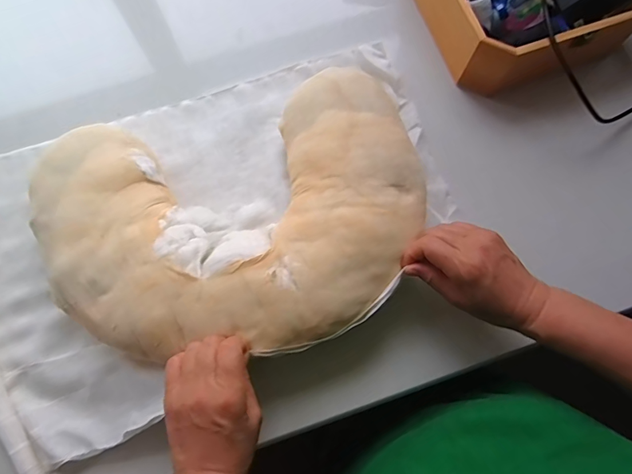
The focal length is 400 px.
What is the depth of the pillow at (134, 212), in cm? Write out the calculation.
Edges: (45, 270), (426, 179)
Actual size ≈ 42.7 cm
Apparent size = sqrt((426 - 45)^2 + (270 - 179)^2) = 392 px
Depth = focal length * actual size / apparent size = 400 * 42.7 / 392 = 43.6 cm
